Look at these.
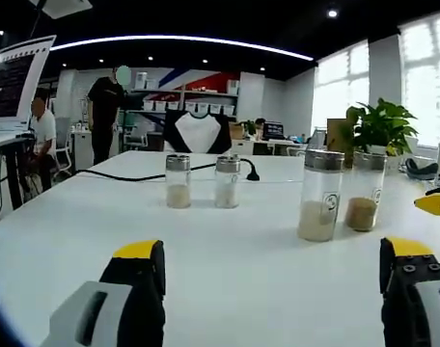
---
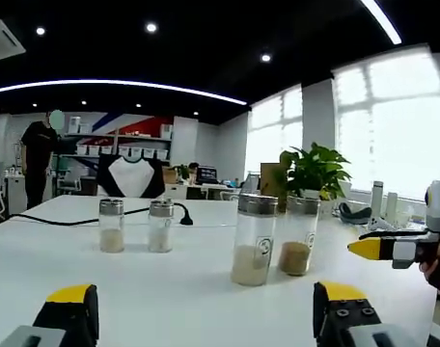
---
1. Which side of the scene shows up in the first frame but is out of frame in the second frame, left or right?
Left
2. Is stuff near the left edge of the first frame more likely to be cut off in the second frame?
Yes
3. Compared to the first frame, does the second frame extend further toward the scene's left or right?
Right
